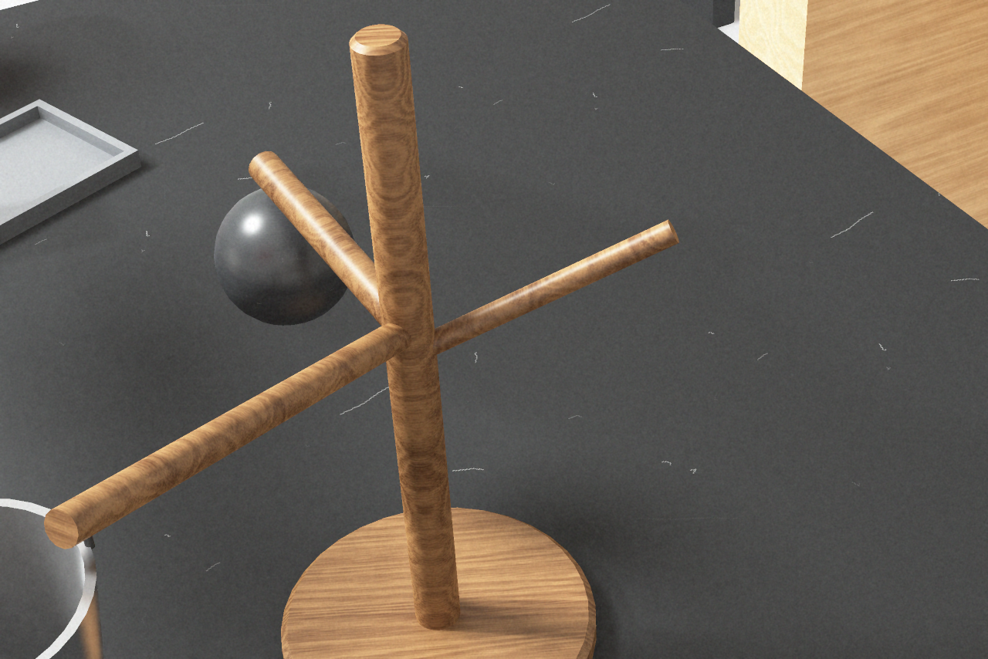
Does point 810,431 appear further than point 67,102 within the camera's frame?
No

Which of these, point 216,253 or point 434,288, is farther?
point 434,288

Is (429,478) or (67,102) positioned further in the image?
(67,102)

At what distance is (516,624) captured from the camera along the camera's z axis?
2.269 feet

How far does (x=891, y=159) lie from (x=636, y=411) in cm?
26.3

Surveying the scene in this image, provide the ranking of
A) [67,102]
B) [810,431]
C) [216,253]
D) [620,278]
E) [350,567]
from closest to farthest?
[216,253], [350,567], [810,431], [620,278], [67,102]

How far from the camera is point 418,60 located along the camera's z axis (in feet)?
3.58

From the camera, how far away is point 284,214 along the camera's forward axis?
65.5 centimetres

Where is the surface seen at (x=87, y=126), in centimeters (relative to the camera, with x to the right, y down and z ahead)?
(-24.4, -12.2, 102.4)

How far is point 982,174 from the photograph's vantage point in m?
2.20

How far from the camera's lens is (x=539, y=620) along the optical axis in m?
0.69

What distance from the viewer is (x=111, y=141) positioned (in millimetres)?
1009

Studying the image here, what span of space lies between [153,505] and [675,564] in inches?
9.37

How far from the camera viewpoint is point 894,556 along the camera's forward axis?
0.73m

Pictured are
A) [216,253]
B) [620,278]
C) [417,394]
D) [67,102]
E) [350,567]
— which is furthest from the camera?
[67,102]

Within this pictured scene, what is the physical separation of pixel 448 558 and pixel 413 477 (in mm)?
48

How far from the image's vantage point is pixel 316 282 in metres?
0.67

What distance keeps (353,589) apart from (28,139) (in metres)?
0.45

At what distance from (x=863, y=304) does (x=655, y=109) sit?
0.22m

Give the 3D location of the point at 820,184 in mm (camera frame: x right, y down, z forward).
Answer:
(183, -81, 956)

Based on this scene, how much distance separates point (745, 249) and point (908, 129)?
1.25 meters

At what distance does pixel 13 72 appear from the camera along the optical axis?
3.625ft

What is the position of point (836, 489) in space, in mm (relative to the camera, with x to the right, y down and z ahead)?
(153, 72, 764)
